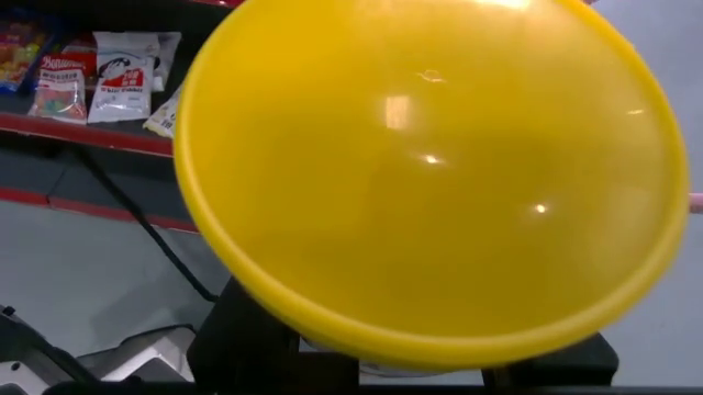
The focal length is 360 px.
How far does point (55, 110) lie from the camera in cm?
79.4

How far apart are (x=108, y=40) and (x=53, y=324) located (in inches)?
33.30

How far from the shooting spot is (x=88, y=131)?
79.5cm

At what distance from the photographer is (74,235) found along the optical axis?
1.171m

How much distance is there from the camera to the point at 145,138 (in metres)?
0.786

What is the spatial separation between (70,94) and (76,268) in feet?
2.013

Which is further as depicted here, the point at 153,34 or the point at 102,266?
the point at 102,266

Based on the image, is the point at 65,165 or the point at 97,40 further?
the point at 65,165

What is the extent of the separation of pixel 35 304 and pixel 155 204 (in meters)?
0.452

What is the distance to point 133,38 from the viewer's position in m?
0.827

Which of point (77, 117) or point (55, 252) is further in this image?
point (55, 252)

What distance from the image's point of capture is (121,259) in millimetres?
1155

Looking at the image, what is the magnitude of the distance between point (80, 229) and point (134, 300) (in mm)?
308

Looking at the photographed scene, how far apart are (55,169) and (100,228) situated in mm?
240

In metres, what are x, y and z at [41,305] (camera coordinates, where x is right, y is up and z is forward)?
(-0.929, -0.318, 1.094)

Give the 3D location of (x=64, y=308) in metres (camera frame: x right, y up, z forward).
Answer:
(-0.860, -0.329, 1.094)

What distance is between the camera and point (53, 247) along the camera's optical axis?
1.155 m

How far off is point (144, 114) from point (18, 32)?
0.396 m

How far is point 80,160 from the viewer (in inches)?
46.62

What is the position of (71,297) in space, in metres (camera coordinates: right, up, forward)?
(-0.847, -0.299, 1.107)

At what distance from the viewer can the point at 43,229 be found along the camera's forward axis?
1171mm
